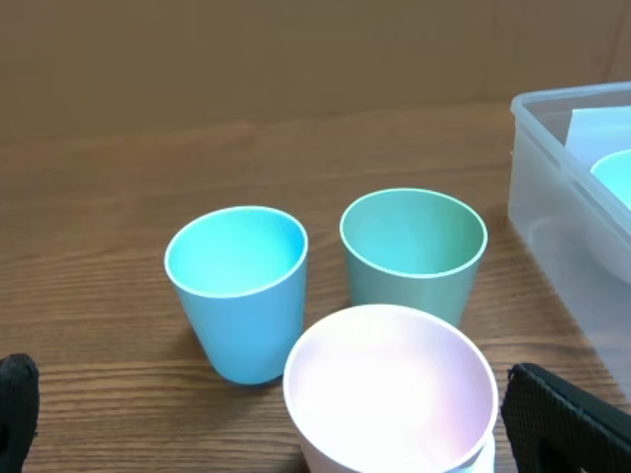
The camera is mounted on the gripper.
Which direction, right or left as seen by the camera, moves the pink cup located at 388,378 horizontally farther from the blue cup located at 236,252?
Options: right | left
right
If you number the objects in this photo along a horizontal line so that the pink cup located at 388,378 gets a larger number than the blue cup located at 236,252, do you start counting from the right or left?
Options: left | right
left
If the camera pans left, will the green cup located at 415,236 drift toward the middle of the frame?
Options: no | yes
no
